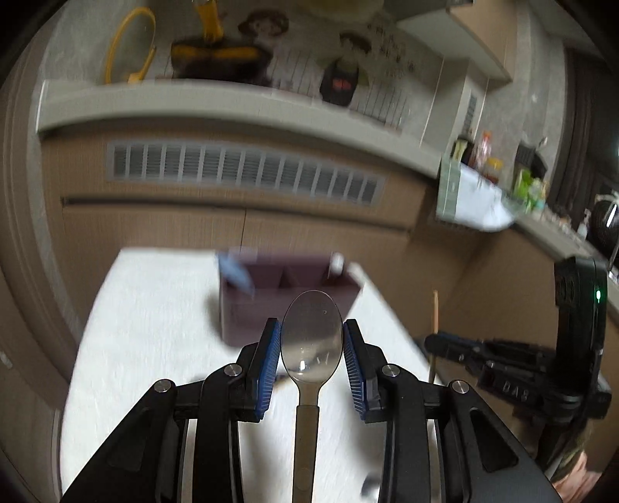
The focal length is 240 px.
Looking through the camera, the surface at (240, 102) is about 31.3 centimeters away.
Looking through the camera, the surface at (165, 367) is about 23.6 centimeters away.
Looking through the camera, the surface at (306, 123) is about 36.7 centimeters away.
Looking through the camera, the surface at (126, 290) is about 31.0 centimeters away.
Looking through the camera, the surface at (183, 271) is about 39.6 centimeters away.
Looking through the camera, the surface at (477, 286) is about 75.7 centimeters away.
